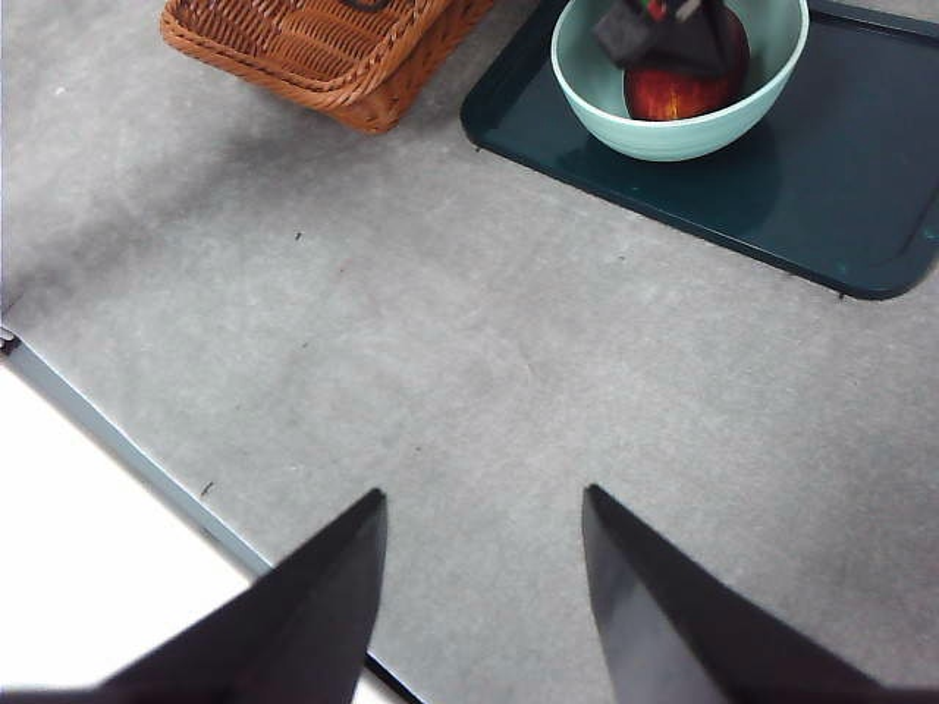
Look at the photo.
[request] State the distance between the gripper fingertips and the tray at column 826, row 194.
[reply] about 28.3 cm
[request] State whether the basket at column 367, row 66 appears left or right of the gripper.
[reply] left
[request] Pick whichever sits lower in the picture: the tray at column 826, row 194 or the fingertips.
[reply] the fingertips
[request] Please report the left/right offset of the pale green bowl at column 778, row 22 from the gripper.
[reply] 14.3 cm to the right
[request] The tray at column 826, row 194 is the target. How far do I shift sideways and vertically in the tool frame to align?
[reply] 16.9 cm to the right; 2.6 cm up
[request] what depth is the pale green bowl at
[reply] about 32.1 cm
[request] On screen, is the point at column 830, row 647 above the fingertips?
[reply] no
